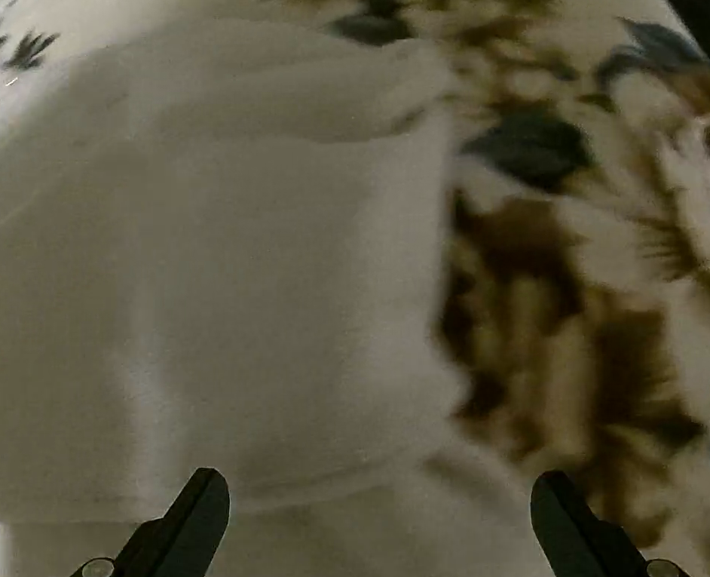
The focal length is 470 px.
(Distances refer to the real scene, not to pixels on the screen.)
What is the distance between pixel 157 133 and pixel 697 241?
0.844ft

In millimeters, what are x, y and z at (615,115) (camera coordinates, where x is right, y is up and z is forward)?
(127, 91, 195)

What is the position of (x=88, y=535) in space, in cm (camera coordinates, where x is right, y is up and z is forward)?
(-12.0, -10.3, 15.9)

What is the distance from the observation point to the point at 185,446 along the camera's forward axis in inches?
6.50

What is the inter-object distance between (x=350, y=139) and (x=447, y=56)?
7.4cm

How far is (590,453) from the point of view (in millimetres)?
162

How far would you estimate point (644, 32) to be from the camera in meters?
0.205

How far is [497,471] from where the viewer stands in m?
0.163

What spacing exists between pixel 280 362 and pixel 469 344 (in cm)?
7.3

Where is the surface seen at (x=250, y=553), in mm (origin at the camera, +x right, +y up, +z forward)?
(-43, -103, 158)

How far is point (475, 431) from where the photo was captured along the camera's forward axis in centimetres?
16.8

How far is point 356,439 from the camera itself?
6.55 inches

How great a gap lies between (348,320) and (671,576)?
0.444 feet

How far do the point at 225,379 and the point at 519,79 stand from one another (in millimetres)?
191

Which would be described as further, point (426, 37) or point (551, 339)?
point (426, 37)

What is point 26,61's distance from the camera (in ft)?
0.722

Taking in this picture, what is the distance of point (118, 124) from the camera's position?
0.647 ft

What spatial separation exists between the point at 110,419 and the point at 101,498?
0.035 meters

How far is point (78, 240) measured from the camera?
188 millimetres

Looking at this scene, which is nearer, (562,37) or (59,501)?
(59,501)

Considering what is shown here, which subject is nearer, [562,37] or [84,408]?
[84,408]
